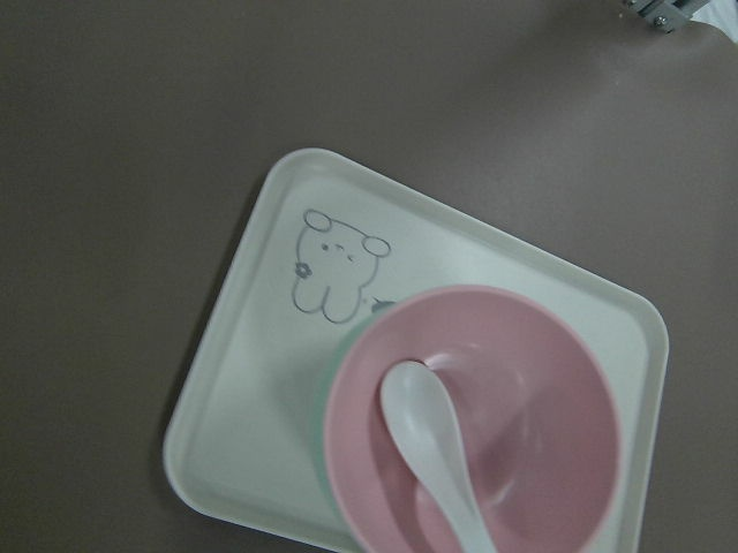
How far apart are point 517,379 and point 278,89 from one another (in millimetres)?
259

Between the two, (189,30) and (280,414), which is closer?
(280,414)

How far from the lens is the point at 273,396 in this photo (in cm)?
33.0

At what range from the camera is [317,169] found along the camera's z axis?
375mm

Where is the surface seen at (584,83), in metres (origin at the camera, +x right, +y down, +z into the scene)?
(0.178, -0.163, 0.445)

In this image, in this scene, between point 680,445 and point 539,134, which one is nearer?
point 680,445

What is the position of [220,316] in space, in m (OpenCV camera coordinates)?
(-0.093, 0.023, 0.336)

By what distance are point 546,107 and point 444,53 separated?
0.303 feet

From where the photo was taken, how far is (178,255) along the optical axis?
0.342 metres

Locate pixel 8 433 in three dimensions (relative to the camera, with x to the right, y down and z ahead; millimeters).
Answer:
(-204, 87, 302)

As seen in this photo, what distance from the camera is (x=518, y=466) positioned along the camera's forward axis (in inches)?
12.67

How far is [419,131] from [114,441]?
0.953 feet

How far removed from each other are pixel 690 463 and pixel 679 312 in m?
0.109

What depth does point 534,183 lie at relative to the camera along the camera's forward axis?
41.0cm

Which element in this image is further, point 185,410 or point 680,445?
point 680,445

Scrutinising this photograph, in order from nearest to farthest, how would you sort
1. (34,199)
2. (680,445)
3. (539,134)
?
(34,199)
(680,445)
(539,134)

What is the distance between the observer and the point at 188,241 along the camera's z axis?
0.346 meters

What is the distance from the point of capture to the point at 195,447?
315mm

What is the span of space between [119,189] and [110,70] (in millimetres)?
88

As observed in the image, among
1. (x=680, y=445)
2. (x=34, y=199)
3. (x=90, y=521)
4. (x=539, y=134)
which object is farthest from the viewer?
(x=539, y=134)

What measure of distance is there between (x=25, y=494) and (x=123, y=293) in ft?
0.403

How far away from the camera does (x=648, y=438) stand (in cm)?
37.2

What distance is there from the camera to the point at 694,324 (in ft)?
1.327
